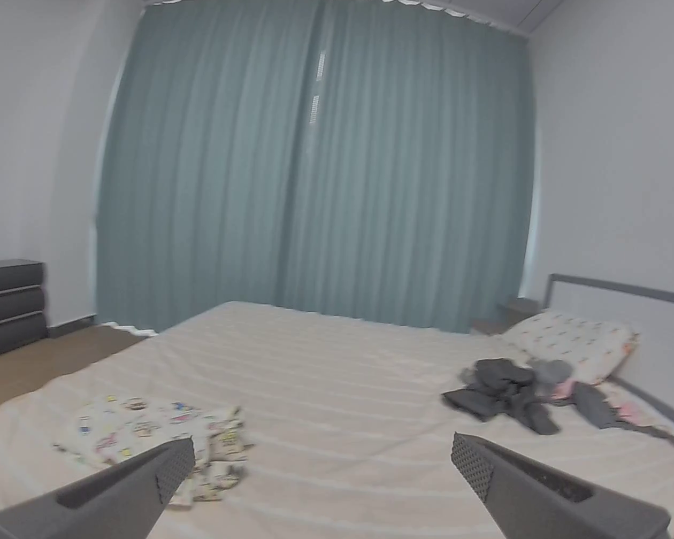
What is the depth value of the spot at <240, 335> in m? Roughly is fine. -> 1.0 meters
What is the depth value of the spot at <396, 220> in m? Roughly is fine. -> 1.8 meters
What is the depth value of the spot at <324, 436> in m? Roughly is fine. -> 0.5 meters
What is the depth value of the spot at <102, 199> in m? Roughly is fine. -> 1.7 meters
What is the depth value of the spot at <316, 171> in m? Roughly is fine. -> 1.8 meters
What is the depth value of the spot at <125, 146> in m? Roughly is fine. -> 1.7 meters
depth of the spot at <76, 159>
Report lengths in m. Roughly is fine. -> 1.5 meters
